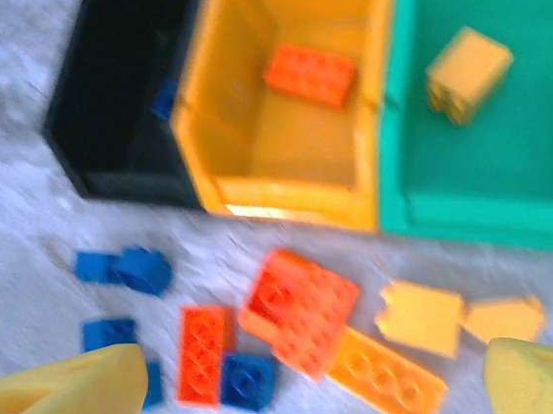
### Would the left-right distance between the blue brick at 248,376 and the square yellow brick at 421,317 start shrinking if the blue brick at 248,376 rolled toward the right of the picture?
Yes

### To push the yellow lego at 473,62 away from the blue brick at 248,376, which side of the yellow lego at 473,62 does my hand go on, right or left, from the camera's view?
Left

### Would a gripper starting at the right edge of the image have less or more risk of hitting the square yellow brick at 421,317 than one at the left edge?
More

